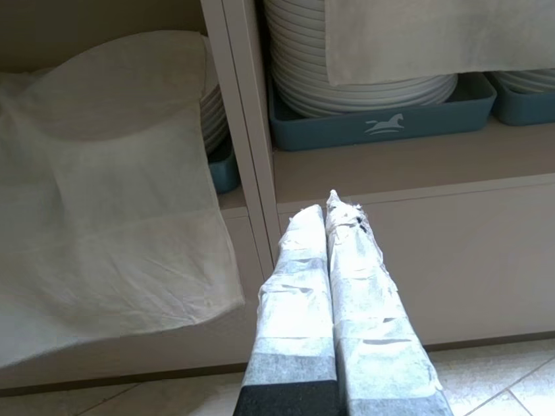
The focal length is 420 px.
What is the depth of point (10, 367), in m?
0.660
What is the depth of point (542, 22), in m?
0.400
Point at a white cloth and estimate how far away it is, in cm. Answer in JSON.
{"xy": [49, 245], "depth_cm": 44.2}
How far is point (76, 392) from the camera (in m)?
0.739
